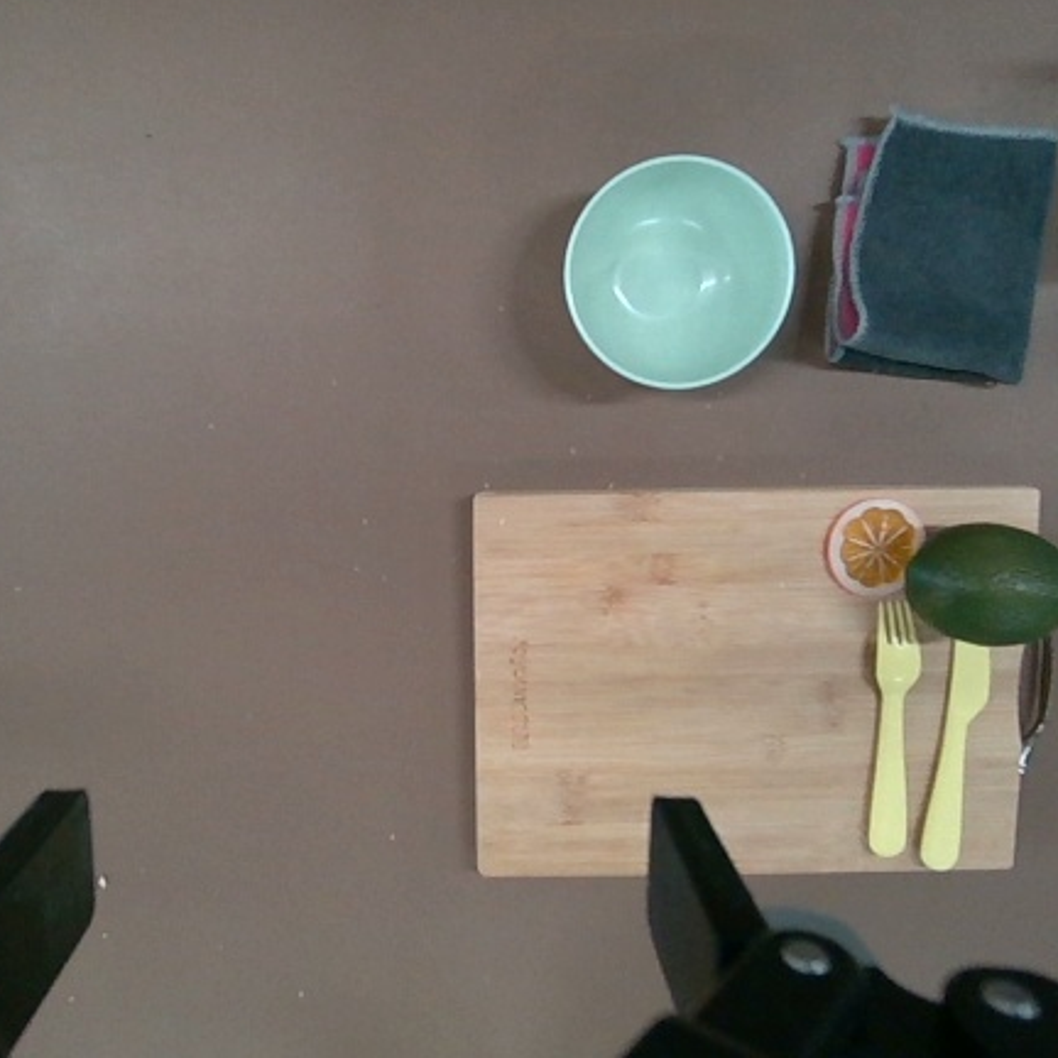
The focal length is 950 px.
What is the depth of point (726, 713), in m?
0.56
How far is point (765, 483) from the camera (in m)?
0.56
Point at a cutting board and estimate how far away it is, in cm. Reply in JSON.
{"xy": [672, 647], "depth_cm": 55.9}
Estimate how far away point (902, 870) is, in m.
0.58
